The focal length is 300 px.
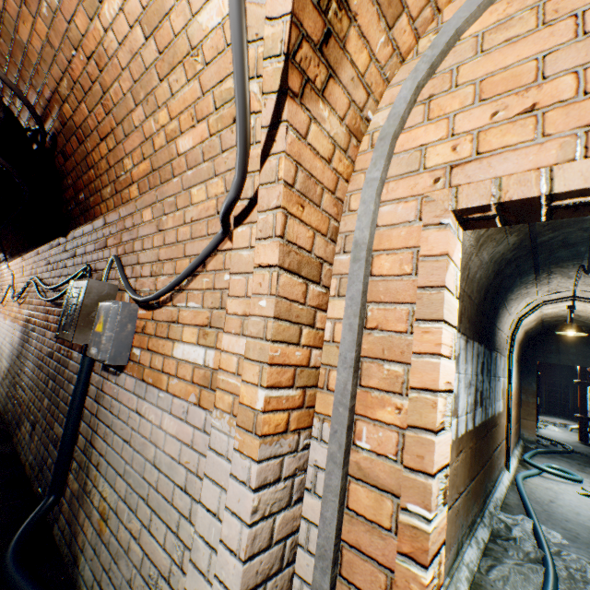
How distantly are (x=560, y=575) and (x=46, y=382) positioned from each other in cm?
519

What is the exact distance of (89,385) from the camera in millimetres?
2344

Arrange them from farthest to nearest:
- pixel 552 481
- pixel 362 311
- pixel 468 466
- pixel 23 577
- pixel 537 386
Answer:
pixel 537 386 → pixel 552 481 → pixel 468 466 → pixel 23 577 → pixel 362 311

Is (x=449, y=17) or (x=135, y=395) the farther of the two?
(x=135, y=395)

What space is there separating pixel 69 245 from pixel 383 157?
355 centimetres

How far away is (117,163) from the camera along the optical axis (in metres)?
2.12

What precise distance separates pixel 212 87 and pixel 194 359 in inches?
50.6

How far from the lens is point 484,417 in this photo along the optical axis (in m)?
3.34

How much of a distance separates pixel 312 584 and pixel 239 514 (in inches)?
13.7

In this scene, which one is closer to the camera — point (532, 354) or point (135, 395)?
point (135, 395)

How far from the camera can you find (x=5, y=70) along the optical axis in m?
2.42

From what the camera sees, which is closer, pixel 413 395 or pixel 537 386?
pixel 413 395

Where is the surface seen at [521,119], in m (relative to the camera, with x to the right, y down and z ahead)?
(0.68, -0.53, 0.89)

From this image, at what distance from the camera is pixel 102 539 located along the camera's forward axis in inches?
67.7

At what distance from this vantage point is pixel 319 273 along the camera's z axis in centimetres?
112

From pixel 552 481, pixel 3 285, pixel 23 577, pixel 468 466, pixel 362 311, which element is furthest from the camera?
pixel 3 285

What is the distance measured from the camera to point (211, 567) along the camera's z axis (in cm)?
100

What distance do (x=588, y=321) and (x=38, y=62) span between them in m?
9.19

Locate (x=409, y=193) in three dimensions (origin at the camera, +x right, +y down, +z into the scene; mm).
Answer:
(418, -371, 1073)

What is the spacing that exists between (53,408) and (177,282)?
2422 mm

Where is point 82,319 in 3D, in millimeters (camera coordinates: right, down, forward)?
(-1507, 173, 2092)

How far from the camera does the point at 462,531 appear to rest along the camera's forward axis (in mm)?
2486

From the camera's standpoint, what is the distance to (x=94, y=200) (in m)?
2.56
